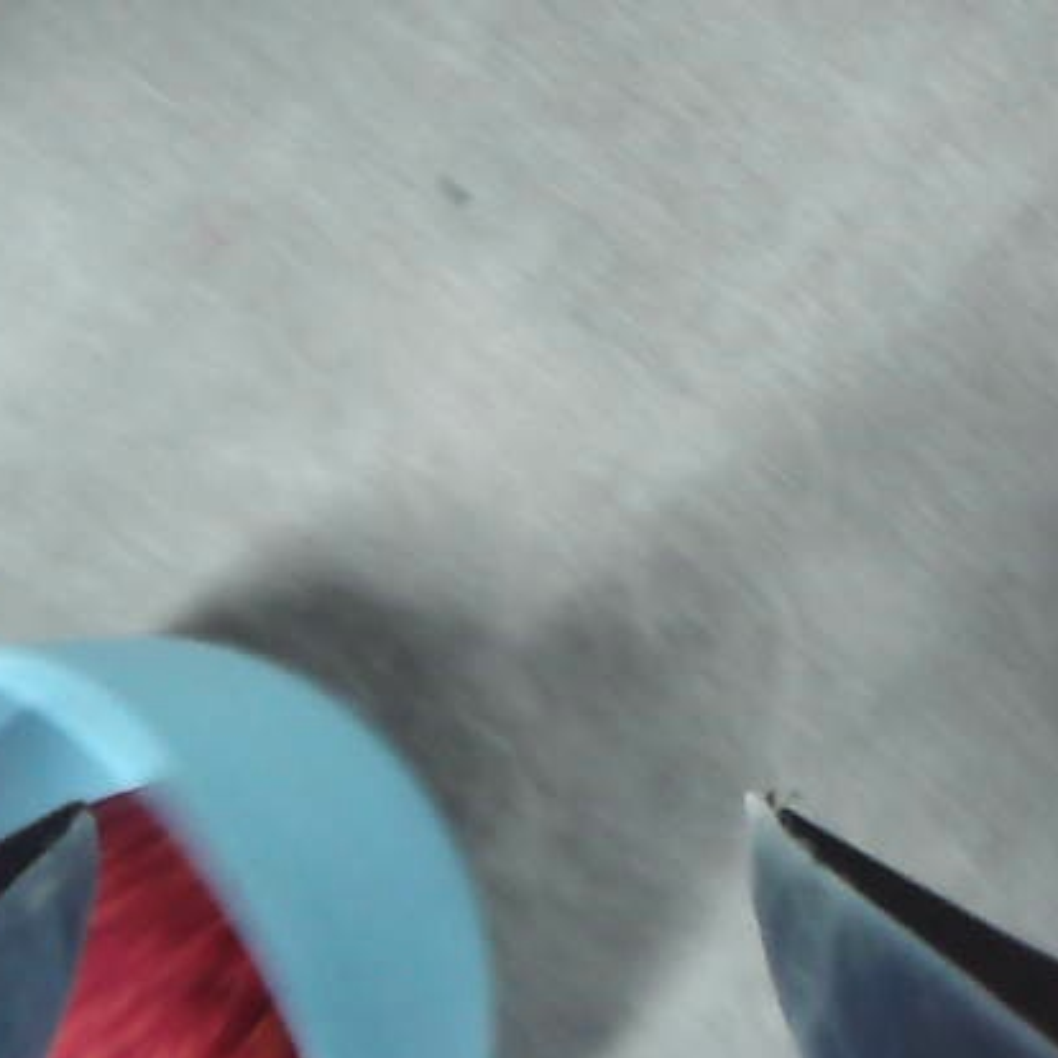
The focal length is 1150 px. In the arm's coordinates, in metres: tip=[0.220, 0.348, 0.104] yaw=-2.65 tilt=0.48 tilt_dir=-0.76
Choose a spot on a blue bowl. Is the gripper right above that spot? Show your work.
Blue bowl: pixel (325, 854)
Where the gripper would land: (503, 779)
Offset right in the picture: about -0.026 m
Offset up in the picture: about -0.010 m
Picture right, in the arm's axes = (cos(yaw), sin(yaw)) = (cos(-2.65), sin(-2.65)) = (-0.882, -0.472)
Picture up, in the arm's axes = (-sin(yaw), cos(yaw)) = (0.472, -0.882)
Move = offset right * picture right + offset up * picture up = -0.026 * (-0.882, -0.472) + (-0.010) * (0.472, -0.882) = (0.018, 0.021) m
New position = tip + move = (0.220, 0.348) + (0.018, 0.021) = (0.238, 0.369) m
Length of the move = sqrt(0.018^2 + 0.021^2) = 0.028 m
Lined up (within 0.02 m)? 0.028 >= 0.02, so no
